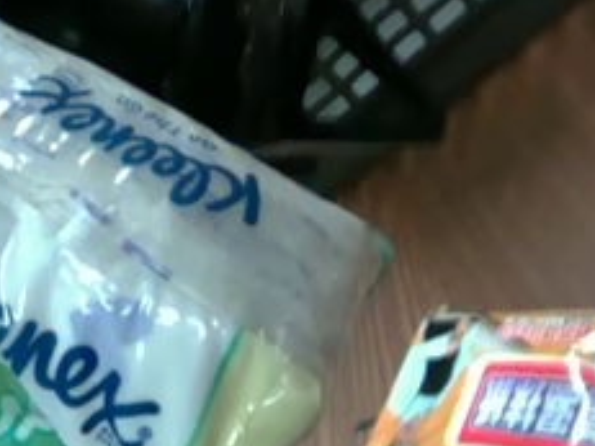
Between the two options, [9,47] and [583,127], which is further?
[583,127]

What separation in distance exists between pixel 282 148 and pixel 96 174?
195mm

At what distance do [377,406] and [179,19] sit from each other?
27.0cm

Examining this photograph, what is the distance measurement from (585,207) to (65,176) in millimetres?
431

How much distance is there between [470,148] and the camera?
0.584 metres

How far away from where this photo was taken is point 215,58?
0.918ft

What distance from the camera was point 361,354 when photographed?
1.716ft

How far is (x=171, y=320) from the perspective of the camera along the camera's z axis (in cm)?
7.4

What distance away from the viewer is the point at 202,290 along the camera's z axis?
3.01 inches

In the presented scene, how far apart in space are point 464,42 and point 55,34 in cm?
41.0

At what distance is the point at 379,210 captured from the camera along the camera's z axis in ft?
2.012

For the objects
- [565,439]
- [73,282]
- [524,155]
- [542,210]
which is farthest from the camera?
[524,155]

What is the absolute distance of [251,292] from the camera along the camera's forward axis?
78 mm

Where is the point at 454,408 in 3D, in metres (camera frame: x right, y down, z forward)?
(0.067, 0.082, 0.398)

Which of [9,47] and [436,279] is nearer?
[9,47]

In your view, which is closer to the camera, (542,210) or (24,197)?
(24,197)

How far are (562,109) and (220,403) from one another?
50.8cm

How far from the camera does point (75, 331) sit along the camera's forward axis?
0.248 ft

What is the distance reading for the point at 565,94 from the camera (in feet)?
1.813

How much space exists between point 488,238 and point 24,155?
0.451m

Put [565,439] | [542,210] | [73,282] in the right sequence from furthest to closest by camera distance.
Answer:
[542,210], [565,439], [73,282]

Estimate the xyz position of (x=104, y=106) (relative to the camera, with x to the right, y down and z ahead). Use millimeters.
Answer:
(-22, -13, 90)

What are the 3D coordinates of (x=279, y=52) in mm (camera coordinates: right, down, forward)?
(-7, -55, 269)
